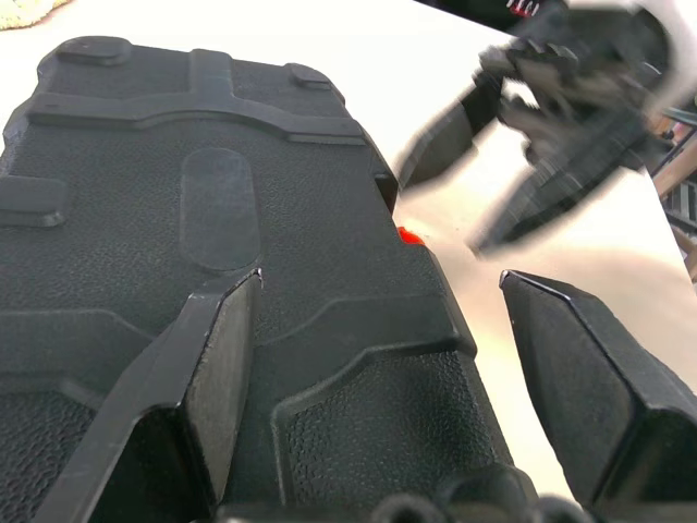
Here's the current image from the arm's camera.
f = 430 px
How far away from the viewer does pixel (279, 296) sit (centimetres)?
11.4 centimetres
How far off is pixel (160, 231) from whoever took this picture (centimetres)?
12.1 centimetres
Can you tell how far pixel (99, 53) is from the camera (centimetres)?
17.0 centimetres
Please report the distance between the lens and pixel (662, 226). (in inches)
11.1 inches
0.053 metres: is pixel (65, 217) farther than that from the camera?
Yes
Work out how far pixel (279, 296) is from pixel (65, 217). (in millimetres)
62 millimetres
